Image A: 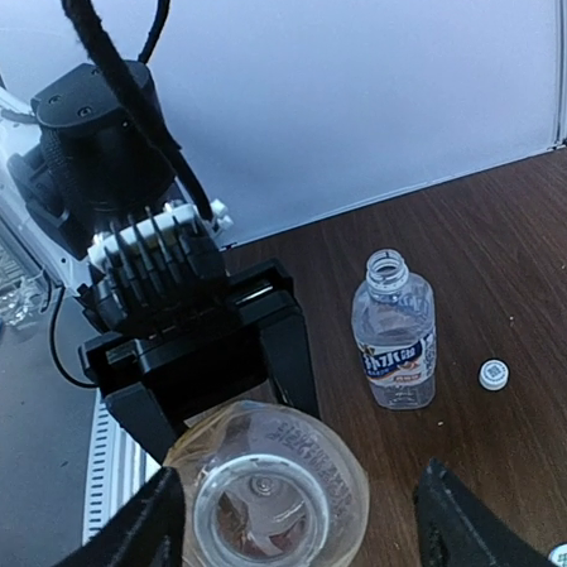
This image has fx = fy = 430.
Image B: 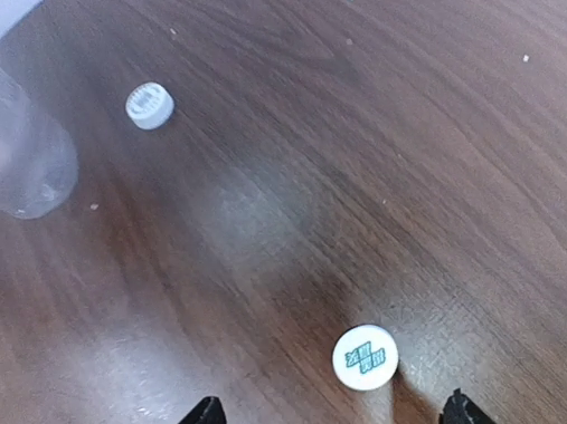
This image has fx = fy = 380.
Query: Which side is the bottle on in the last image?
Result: Left.
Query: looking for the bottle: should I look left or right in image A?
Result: Right.
